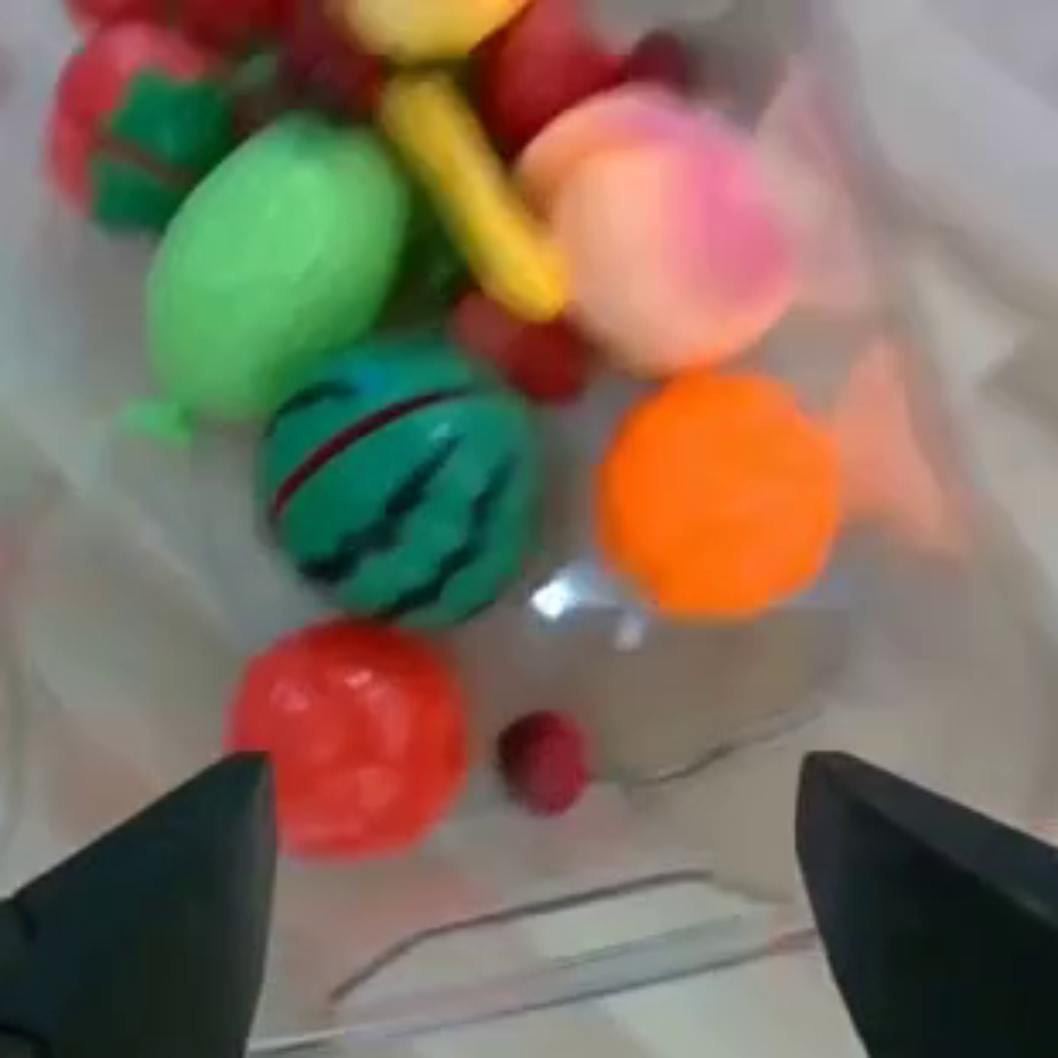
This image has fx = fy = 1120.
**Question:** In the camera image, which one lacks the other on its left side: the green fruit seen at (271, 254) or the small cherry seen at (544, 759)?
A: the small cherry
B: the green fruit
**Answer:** B

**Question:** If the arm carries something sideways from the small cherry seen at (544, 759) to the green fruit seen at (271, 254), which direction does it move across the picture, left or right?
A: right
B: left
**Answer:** B

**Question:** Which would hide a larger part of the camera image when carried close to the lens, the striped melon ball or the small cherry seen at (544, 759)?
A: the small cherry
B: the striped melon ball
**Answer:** B

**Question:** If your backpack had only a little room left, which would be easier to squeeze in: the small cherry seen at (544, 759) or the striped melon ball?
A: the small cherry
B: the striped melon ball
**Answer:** A

